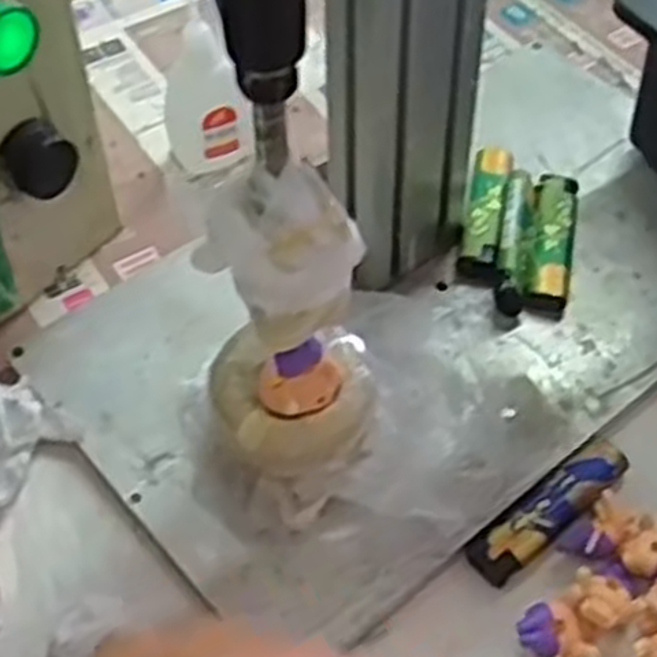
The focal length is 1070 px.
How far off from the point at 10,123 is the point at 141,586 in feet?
0.64

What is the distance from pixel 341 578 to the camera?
1.362ft

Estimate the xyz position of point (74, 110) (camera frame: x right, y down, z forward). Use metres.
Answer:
(-0.112, -0.096, 0.475)

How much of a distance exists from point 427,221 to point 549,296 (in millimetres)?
66

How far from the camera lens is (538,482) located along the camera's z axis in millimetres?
441

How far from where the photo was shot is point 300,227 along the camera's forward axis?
32.3cm

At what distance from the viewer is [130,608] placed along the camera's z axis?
1.352ft

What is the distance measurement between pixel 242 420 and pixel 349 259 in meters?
0.10

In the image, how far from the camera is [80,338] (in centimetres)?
48.6

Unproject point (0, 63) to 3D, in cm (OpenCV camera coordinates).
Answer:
(-12.4, -10.0, 40.8)

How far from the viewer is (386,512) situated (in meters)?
0.43

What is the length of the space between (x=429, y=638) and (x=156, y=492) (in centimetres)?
12.4

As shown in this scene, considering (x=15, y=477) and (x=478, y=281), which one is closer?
(x=15, y=477)

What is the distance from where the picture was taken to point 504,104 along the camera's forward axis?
22.17 inches

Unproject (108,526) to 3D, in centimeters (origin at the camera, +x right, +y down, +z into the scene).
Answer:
(-9.0, 8.1, 44.7)

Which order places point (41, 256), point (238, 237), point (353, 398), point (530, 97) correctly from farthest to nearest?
1. point (530, 97)
2. point (41, 256)
3. point (353, 398)
4. point (238, 237)

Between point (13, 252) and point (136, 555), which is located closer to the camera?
point (136, 555)

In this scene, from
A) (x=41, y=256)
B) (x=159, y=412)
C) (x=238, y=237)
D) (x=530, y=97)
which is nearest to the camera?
(x=238, y=237)

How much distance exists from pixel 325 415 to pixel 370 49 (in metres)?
0.14

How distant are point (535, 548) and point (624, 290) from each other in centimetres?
14.5

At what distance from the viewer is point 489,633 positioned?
41.1 centimetres

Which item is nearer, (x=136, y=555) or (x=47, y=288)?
(x=136, y=555)

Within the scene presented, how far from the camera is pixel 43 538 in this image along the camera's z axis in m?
0.44
